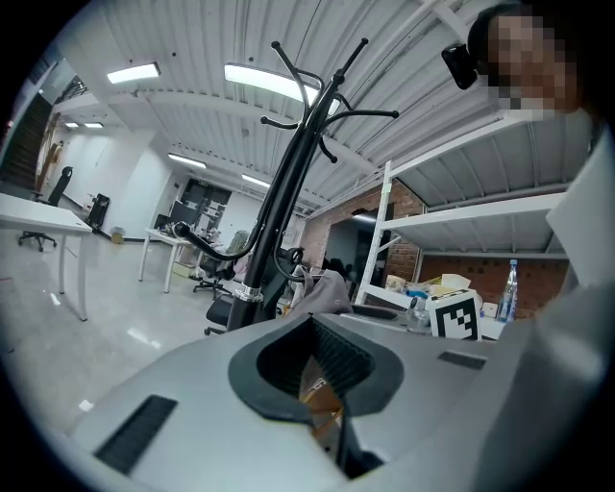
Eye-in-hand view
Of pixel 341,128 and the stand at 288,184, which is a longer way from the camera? pixel 341,128
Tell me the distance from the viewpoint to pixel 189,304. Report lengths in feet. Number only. 5.0
